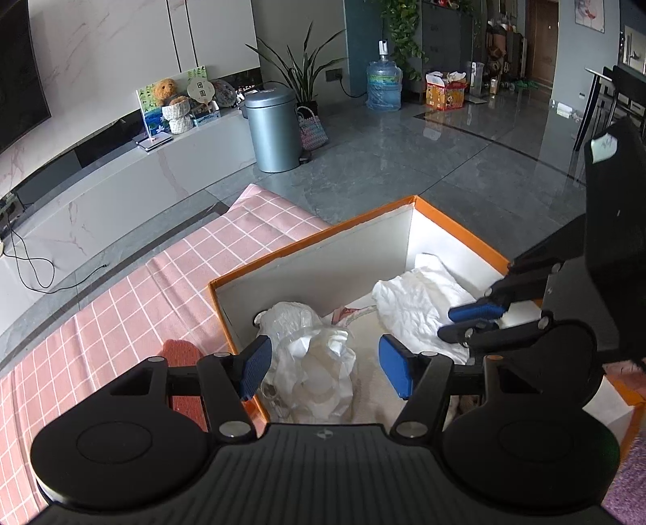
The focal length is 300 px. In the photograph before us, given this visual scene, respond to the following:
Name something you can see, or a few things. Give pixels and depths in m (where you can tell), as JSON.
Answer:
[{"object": "orange box", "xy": [306, 242]}, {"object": "checked pink tablecloth", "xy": [141, 306], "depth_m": 0.322}, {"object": "pink sponge", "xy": [181, 351], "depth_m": 0.234}]

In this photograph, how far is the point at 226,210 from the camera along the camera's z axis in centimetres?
121.7

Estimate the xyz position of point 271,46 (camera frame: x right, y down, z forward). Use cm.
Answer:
(-31.4, -132.8, 142.0)

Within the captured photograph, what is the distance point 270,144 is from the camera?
4.382ft

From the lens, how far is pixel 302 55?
1567 millimetres

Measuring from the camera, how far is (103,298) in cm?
33.7

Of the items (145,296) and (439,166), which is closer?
(145,296)

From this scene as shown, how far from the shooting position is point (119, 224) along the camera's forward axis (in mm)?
1153

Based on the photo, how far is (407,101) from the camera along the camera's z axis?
2226 millimetres

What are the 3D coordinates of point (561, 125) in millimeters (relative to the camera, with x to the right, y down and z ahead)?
(2341, -1412, 2023)

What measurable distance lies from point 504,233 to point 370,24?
190.2 centimetres

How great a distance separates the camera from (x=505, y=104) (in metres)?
2.376

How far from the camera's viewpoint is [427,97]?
2.138 meters

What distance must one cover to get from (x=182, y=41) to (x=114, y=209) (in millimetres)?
916

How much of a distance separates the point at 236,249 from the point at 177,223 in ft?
3.210

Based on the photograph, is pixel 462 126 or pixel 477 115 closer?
pixel 462 126

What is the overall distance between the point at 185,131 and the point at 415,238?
1.371m

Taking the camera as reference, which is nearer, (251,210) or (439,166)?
(251,210)
